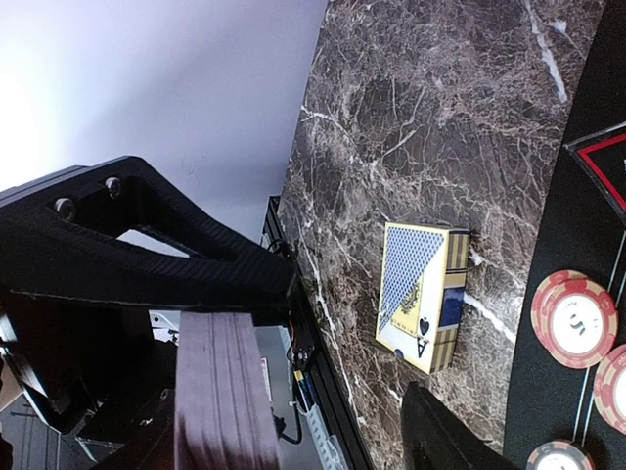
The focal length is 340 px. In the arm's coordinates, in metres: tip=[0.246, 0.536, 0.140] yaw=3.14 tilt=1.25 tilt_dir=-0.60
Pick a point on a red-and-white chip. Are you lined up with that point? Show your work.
Red-and-white chip: pixel (575, 318)
Going straight down, the gripper lands at: (528, 346)
Gap right in the picture: about 0.029 m
Gap up in the picture: about 0.017 m
Picture right, in the arm's axes = (cos(yaw), sin(yaw)) = (cos(3.14), sin(3.14)) = (-1.000, 0.002)
Picture up, in the arm's axes = (-sin(yaw), cos(yaw)) = (-0.002, -1.000)
Move = gap right * picture right + gap up * picture up = 0.029 * (-1.000, 0.002) + 0.017 * (-0.002, -1.000) = (-0.029, -0.017) m
Goal = tip + move = (0.246, 0.536) + (-0.029, -0.017) = (0.217, 0.519) m
Length of the move = sqrt((-0.029)^2 + (-0.017)^2) = 0.034 m
Lined up (within 0.02 m)? 0.034 >= 0.02, so no
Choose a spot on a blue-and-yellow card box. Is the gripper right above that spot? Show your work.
Blue-and-yellow card box: pixel (423, 294)
Going straight down, the gripper lands at: (528, 346)
Gap right in the picture: about -0.066 m
Gap up in the picture: about 0.027 m
Picture right, in the arm's axes = (cos(yaw), sin(yaw)) = (cos(3.14), sin(3.14)) = (-1.000, 0.002)
Picture up, in the arm's axes = (-sin(yaw), cos(yaw)) = (-0.002, -1.000)
Move = gap right * picture right + gap up * picture up = -0.066 * (-1.000, 0.002) + 0.027 * (-0.002, -1.000) = (0.066, -0.027) m
Goal = tip + move = (0.246, 0.536) + (0.066, -0.027) = (0.312, 0.509) m
Length of the move = sqrt(0.066^2 + (-0.027)^2) = 0.071 m
Lined up (within 0.02 m)? 0.071 >= 0.02, so no
